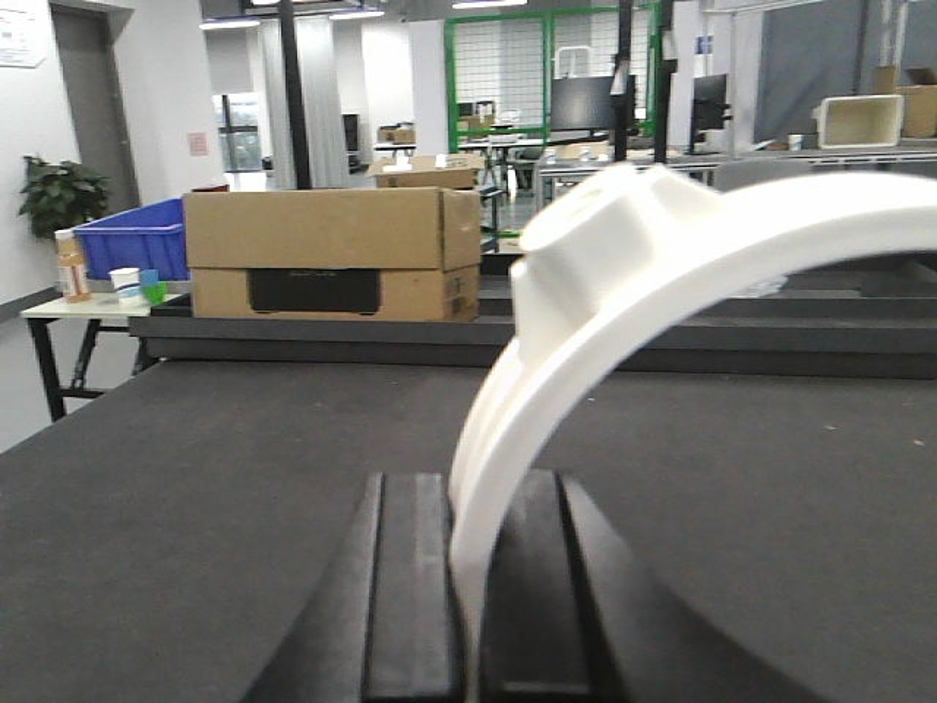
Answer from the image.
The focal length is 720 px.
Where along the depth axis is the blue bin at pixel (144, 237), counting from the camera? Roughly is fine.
1.9 m
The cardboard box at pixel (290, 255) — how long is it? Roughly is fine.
0.5 m
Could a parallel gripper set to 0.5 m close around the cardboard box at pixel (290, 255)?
yes
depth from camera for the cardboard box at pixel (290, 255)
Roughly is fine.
1.2 m
